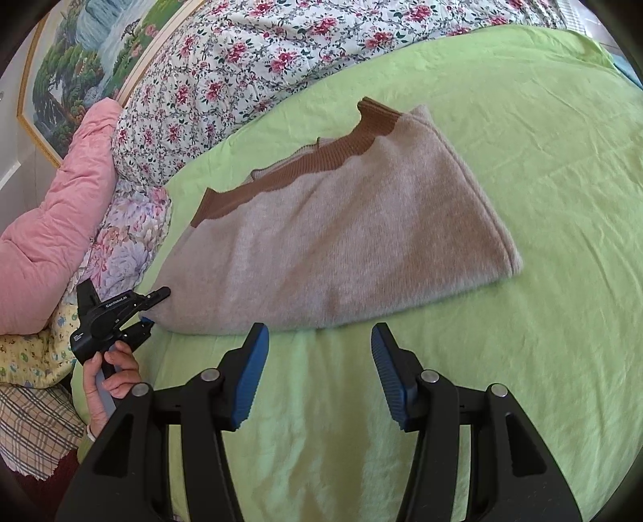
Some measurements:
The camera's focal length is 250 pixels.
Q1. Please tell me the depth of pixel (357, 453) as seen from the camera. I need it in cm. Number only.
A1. 11.5

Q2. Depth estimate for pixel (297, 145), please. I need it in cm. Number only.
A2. 40.8

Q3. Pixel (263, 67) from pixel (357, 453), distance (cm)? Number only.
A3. 56.6

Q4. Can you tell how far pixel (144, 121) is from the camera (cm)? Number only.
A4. 45.7

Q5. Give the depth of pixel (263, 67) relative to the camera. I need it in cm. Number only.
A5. 35.8

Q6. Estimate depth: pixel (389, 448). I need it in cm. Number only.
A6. 10.4

